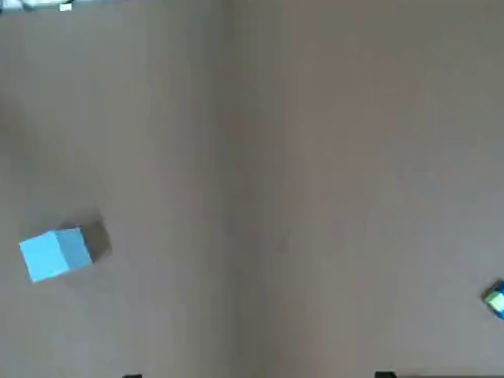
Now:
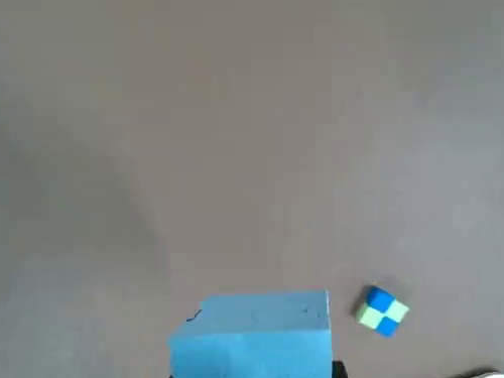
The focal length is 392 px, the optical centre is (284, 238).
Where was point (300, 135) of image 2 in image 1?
[491, 158]
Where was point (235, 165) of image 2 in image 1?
[439, 164]
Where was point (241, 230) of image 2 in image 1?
[427, 209]
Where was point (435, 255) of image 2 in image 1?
out of view
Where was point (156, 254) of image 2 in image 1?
[363, 207]
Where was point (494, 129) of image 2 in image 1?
out of view
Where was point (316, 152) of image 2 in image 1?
[497, 172]
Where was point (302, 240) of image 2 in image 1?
[467, 230]
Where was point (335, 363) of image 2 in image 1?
on the gripper
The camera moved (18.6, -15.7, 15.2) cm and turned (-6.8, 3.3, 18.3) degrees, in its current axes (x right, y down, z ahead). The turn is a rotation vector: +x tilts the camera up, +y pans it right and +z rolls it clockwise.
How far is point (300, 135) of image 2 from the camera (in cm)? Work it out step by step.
Same point in image 1: (491, 158)
Lens distortion: small
Without the rotation = (491, 158) rotated by (6.8, -3.3, -18.3) degrees = (428, 52)
Shift in x = 428 − 300 = 128 px
Pixels from centre = 428 − 284 = 144 px
Depth = (focal length × move right − pixels from centre × move ahead) ÷ shift = (392 × 18.6 − 144 × 15.2) ÷ 128 = (7291.2 − 2188.8) ÷ 128 = 5102.4 ÷ 128 = 39.9 cm
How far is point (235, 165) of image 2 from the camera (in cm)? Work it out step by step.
Same point in image 1: (439, 164)
Lens distortion: small
Without the rotation = (439, 164) rotated by (6.8, -3.3, -18.3) degrees = (380, 74)
Shift in x = 380 − 235 = 145 px
Pixels from centre = 380 − 284 = 96 px
Depth = (focal length × move right − pixels from centre × move ahead) ÷ shift = (392 × 18.6 − 96 × 15.2) ÷ 145 = (7291.2 − 1459.2) ÷ 145 = 5832 ÷ 145 = 40.2 cm
